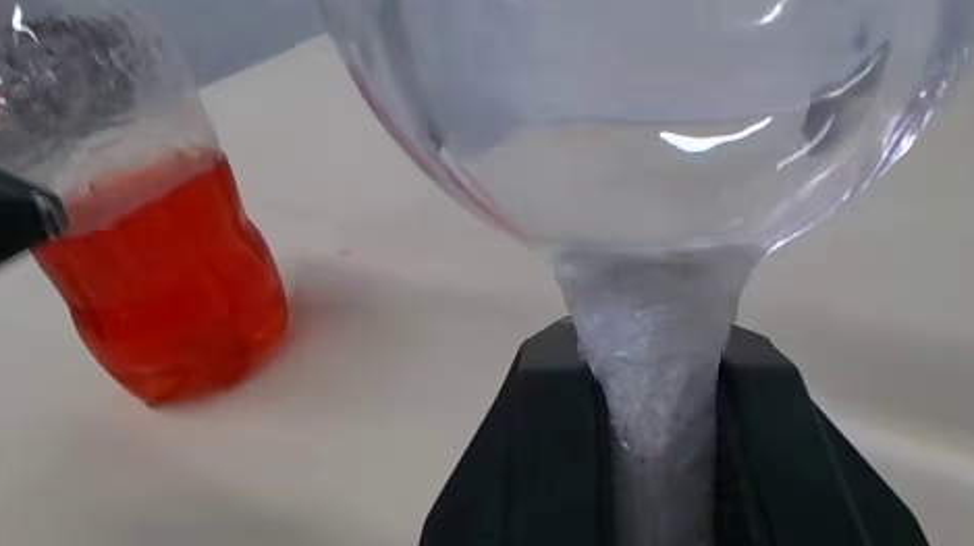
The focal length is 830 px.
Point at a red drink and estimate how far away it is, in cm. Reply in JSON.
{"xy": [171, 289], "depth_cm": 26.1}
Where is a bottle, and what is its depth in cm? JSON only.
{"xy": [69, 92], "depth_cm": 23.4}
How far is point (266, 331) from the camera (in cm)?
28.7
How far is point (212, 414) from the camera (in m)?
0.287
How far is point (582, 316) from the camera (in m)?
0.076
